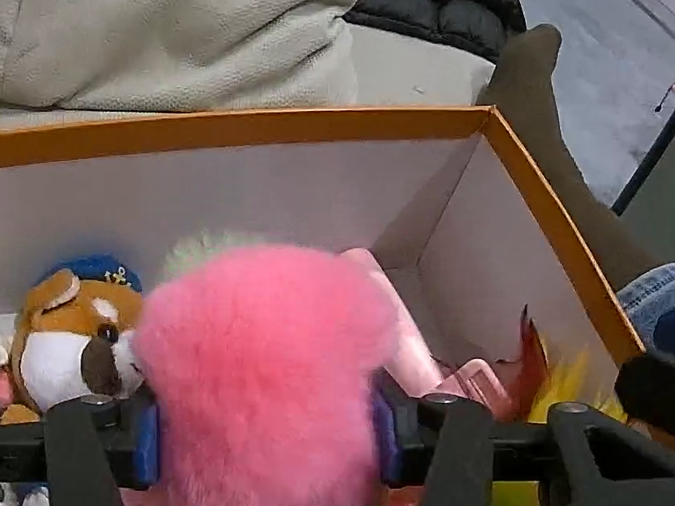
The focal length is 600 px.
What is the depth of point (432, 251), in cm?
30.5
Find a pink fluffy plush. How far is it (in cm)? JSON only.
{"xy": [258, 353], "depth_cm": 11.2}
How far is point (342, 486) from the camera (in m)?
0.102
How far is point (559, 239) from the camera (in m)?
0.210
